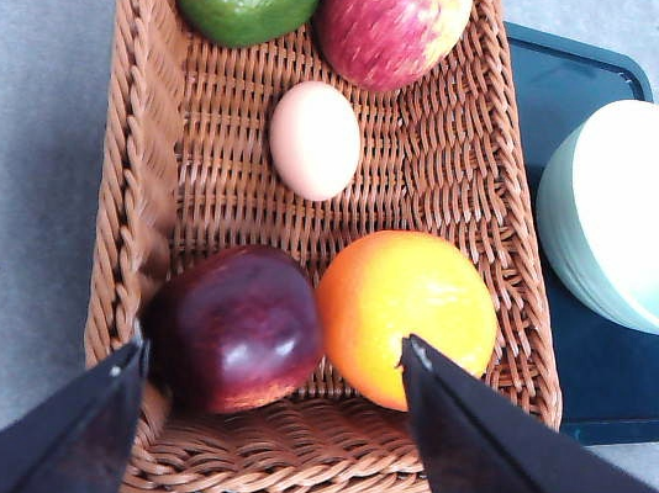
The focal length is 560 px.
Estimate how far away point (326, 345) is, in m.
0.235
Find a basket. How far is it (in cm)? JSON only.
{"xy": [191, 189], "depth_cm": 26.8}
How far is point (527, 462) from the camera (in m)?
0.078
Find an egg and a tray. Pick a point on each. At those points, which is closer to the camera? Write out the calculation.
Egg: at (315, 132), depth: about 25.9 cm
Tray: at (567, 78), depth: about 40.4 cm
Compare the depths: 25.9 < 40.4
Closer to the camera: egg
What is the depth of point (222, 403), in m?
0.197
